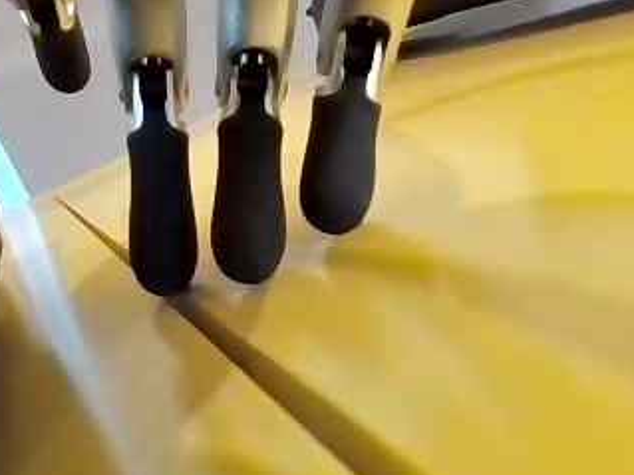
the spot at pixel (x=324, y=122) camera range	115 millimeters
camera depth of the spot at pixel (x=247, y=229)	116 millimeters
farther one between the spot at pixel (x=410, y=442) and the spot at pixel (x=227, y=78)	the spot at pixel (x=227, y=78)
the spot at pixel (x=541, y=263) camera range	101 millimeters
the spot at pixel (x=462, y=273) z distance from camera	106 millimeters
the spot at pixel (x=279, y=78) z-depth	113 millimeters
